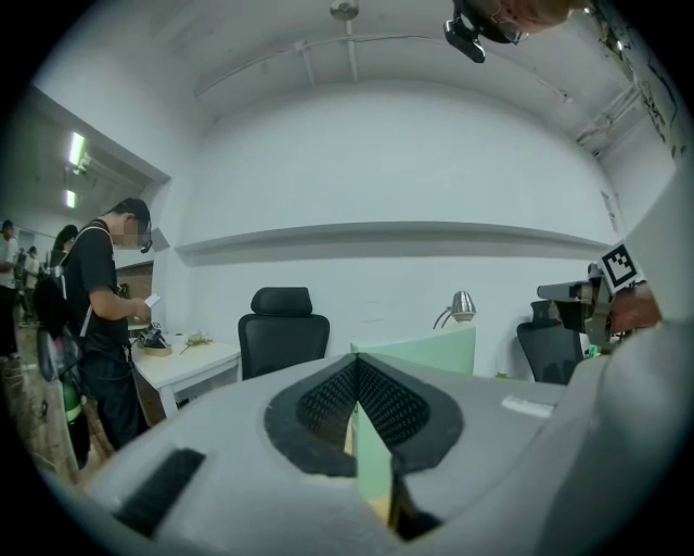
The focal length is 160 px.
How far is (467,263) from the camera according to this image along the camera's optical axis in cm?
86.3

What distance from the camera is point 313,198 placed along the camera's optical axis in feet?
2.835

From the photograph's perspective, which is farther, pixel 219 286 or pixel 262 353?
pixel 219 286

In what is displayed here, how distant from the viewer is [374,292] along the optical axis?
914 mm

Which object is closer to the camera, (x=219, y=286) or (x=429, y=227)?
(x=429, y=227)

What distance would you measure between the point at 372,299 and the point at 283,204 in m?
0.759

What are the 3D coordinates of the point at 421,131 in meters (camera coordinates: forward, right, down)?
(0.842, 0.472, -0.963)

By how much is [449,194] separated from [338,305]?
2.909 ft

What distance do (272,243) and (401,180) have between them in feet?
2.927

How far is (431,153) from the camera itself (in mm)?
816

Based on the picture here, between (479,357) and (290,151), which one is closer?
(479,357)

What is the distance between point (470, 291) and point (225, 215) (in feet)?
5.471

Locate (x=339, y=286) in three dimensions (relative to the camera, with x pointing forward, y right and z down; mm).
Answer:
(941, -64, 65)

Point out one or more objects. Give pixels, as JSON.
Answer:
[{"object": "board", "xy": [416, 352]}]

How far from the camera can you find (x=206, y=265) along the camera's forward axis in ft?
3.583

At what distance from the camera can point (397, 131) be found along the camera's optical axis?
2.823ft

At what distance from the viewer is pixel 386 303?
2.948 feet

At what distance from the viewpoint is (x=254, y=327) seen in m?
0.820
